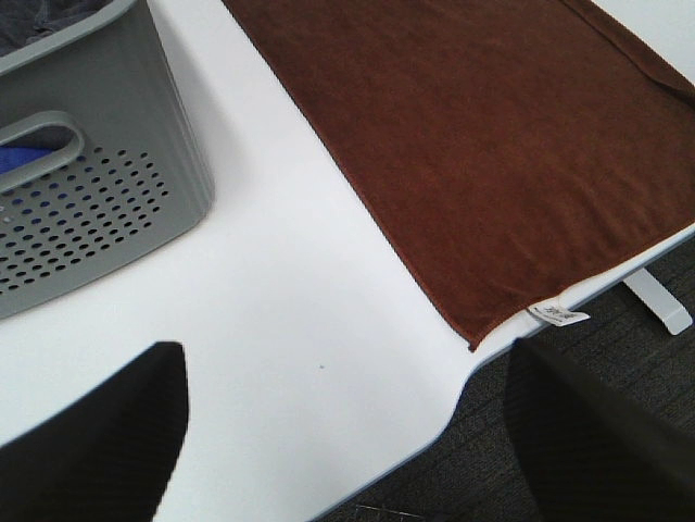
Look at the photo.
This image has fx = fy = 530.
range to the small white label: 37.5cm.
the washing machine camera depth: Not in frame.
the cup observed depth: No cup visible.
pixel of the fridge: Fridge not found.
